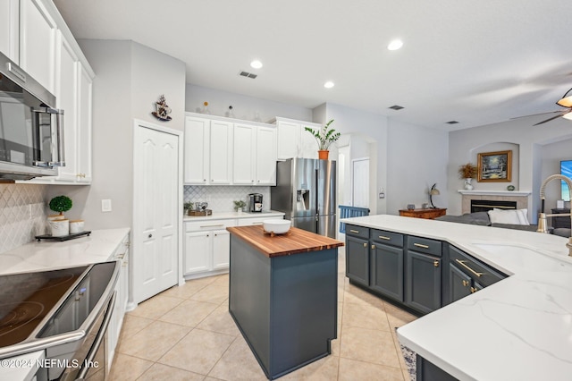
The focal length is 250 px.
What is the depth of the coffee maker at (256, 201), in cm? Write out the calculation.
Edge pixels: (255, 193), (255, 212)
Physical span: about 32.8 cm
Apparent span = 212 - 193 = 19 px
Depth = focal length * physical span / apparent span = 250 * 32.8 / 19 = 431.6 cm
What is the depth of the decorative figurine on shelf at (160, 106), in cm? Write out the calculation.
Edge pixels: (162, 94), (162, 121)
Physical span: about 32.7 cm
Apparent span = 121 - 94 = 27 px
Depth = focal length * physical span / apparent span = 250 * 32.7 / 27 = 302.8 cm
